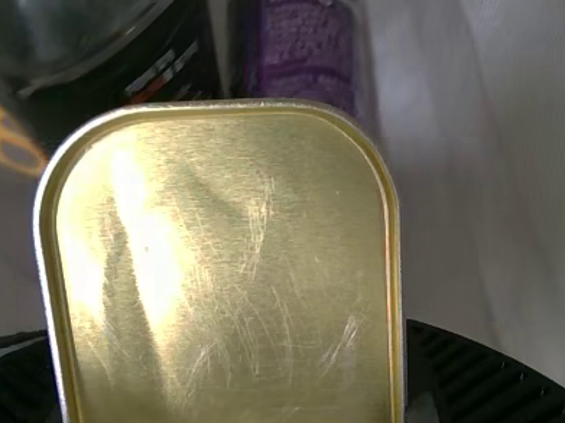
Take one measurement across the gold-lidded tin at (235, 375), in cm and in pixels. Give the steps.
Physical span ≈ 5.2 cm
Edge pixels: (59, 384), (401, 368)
Span in pixels = sqrt((401 - 59)^2 + (384 - 368)^2) = 342 px
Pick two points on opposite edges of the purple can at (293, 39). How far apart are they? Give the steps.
Physical span ≈ 5.2 cm
Edge pixels: (232, 42), (362, 36)
Span in pixels = sqrt((362 - 232)^2 + (42 - 36)^2) = 130 px
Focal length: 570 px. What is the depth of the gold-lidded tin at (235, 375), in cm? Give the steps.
Depth = focal length * physical span / span in pixels = 570 * 5.2 / 342 = 8.7 cm
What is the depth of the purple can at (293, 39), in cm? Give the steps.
Depth = focal length * physical span / span in pixels = 570 * 5.2 / 130 = 22.8 cm
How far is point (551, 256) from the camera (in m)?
0.248
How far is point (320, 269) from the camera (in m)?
0.087
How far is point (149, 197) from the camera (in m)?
0.083
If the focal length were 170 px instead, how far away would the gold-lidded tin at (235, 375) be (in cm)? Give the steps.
Depth = focal length * physical span / span in pixels = 170 * 5.2 / 342 = 2.6 cm
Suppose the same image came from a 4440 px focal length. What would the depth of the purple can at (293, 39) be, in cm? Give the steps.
Depth = focal length * physical span / span in pixels = 4440 * 5.2 / 130 = 177.6 cm
